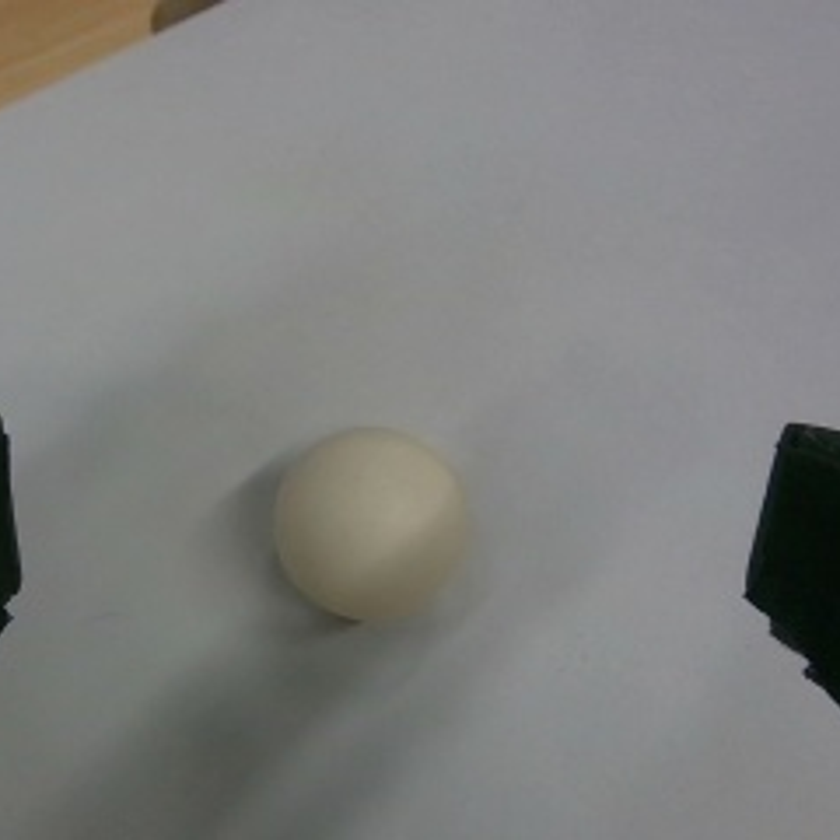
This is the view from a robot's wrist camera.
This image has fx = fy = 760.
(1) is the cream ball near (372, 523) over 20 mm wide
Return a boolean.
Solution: True
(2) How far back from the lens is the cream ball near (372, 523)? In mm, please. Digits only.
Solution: 146
